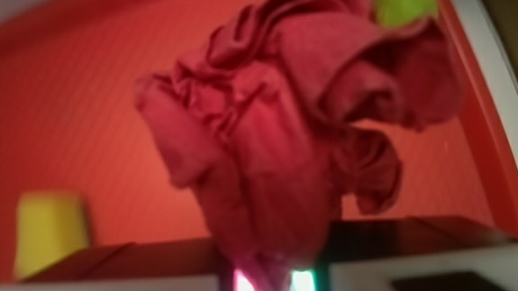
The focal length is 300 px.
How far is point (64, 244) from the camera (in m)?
0.16
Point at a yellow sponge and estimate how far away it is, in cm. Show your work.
Position in the image: (50, 216)
Edge pixels: (17, 235), (86, 235)
Apparent size = 86 - 17 = 69 px
True size ≈ 3.6 cm
Distance from the camera = focal length · true size / apparent size = 300 · 3.6 / 69 = 15.7 cm
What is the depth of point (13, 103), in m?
0.18
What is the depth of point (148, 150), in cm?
18.8
